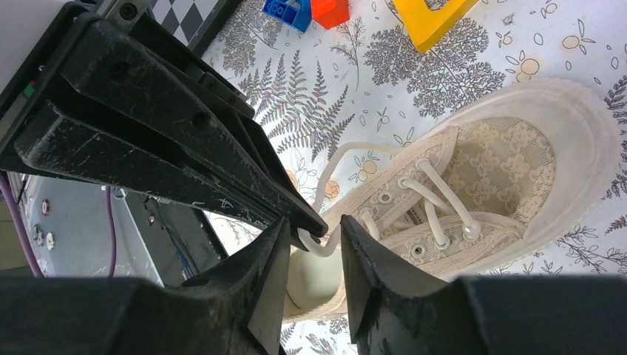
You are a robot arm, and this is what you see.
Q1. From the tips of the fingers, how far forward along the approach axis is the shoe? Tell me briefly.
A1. Close to 1.6 inches.

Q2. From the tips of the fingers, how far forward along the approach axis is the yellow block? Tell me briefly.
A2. Close to 6.2 inches.

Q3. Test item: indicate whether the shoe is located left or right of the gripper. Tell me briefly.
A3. right

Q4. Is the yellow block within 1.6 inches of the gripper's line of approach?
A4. no

